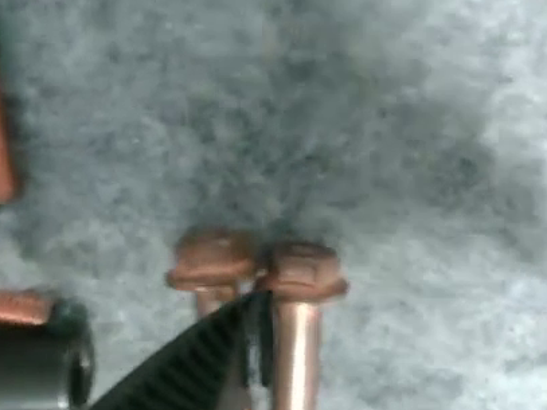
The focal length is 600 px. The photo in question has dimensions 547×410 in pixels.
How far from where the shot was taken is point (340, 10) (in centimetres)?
13.0

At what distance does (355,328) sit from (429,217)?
0.099 ft

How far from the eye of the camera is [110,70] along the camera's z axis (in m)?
0.133

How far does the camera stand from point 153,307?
0.452 feet

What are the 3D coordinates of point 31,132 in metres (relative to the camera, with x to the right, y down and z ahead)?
(-0.052, -0.016, 0.135)

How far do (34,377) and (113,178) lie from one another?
0.043 meters

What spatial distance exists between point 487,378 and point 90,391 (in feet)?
0.291

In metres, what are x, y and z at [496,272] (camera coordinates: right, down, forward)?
(0.050, 0.015, 0.134)

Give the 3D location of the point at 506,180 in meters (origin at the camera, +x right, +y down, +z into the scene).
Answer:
(0.052, -0.005, 0.132)

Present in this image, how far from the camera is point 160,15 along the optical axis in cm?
13.1

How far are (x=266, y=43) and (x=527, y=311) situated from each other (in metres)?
0.084

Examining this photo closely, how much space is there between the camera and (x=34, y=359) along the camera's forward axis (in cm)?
12.9

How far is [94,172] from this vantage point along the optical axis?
13.5 centimetres

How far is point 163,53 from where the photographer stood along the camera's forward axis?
0.132m

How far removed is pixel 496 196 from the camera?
0.133 meters

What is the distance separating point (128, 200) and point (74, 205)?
1.2 centimetres

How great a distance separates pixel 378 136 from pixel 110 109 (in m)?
0.058

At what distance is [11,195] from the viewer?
0.435 feet
